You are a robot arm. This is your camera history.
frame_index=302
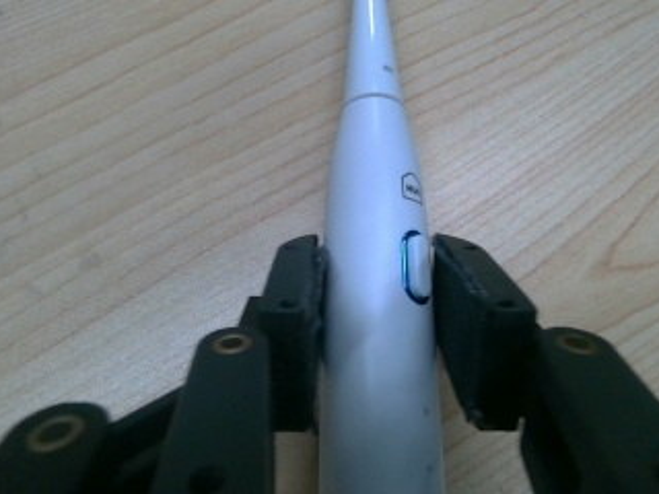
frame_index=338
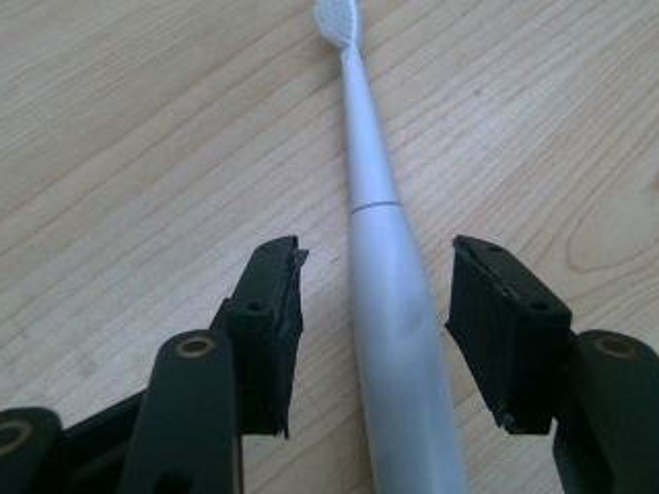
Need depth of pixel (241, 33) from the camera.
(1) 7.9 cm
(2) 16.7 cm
2
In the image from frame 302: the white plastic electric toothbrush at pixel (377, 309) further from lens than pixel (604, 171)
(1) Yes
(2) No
2
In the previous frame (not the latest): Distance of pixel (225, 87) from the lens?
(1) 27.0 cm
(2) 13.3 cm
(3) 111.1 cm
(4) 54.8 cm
2
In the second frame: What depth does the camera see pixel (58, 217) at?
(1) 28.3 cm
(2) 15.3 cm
2
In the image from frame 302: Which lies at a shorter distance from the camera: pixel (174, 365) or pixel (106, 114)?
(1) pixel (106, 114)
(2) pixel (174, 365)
2
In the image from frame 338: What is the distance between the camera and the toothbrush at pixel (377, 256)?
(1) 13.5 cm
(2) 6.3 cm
1
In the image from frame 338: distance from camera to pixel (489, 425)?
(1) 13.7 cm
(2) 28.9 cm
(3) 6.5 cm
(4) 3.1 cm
1
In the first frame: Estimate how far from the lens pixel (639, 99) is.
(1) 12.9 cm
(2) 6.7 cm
1
